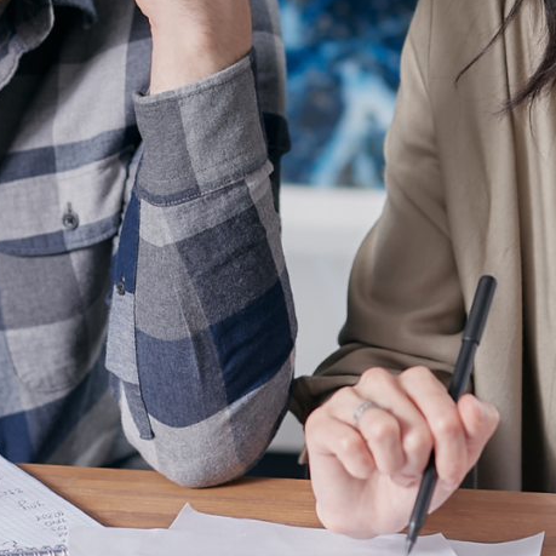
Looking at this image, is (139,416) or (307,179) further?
(307,179)

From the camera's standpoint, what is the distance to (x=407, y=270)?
1.11 metres

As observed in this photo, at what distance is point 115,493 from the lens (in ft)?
2.97

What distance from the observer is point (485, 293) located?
2.56 ft

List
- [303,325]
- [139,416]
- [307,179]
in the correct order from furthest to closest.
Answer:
1. [307,179]
2. [303,325]
3. [139,416]

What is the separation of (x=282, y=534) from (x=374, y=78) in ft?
6.00

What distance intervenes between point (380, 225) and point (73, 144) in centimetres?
32

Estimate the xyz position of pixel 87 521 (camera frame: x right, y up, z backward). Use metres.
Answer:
(-0.14, -0.17, -0.85)

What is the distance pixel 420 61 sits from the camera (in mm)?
1123

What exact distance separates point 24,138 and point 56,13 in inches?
5.2

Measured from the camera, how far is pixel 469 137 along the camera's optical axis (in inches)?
43.4

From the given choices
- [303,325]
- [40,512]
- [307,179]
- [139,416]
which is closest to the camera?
[40,512]

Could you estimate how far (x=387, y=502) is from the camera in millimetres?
821

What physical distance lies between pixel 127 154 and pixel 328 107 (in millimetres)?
1436

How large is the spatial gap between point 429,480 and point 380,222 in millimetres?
415

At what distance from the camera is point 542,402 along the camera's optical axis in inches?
44.5

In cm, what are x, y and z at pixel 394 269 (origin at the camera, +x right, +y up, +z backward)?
(11, 1, -111)

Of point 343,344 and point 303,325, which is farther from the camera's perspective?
point 303,325

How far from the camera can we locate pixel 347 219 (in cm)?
231

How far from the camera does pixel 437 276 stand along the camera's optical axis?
1.12m

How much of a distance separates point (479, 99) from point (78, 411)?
55 cm

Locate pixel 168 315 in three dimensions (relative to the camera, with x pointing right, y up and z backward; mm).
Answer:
(-91, -30, -961)
